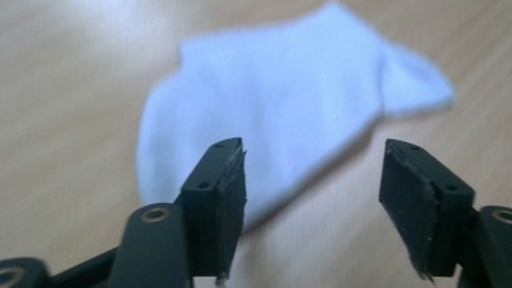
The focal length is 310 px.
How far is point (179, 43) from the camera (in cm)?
18.2
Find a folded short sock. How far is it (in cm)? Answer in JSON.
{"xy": [277, 121], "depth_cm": 15.0}
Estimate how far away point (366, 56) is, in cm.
16.8
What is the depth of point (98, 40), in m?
0.183
